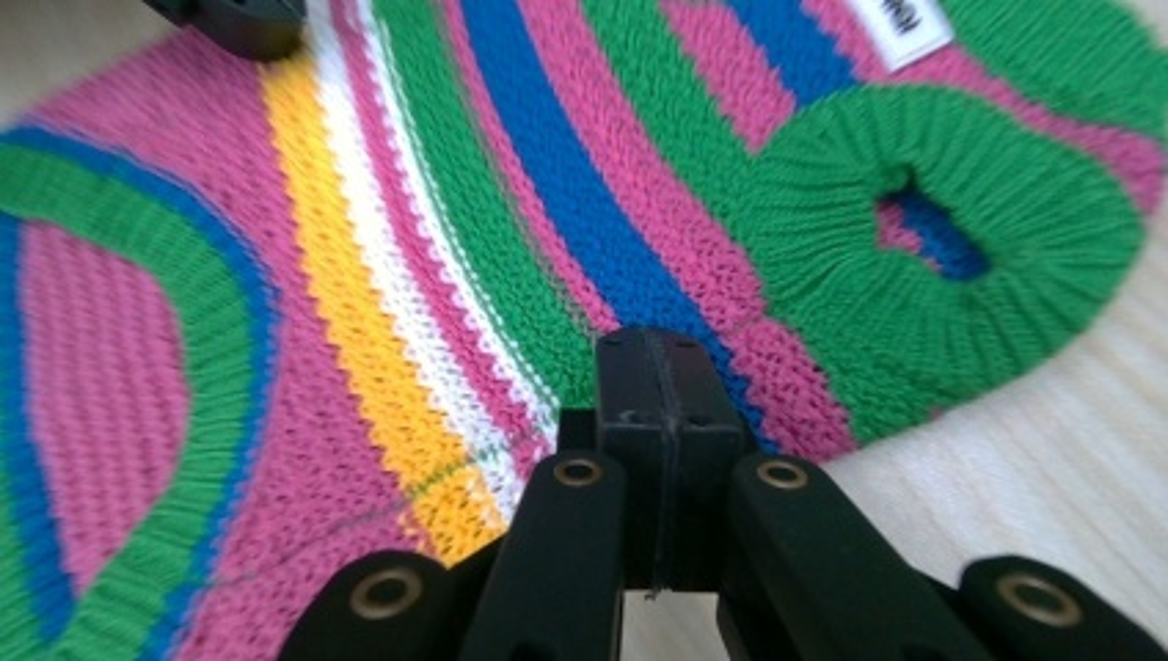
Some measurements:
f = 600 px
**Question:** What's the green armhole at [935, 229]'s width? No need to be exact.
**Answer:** 6 centimeters

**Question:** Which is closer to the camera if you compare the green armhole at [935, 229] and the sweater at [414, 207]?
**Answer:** the green armhole

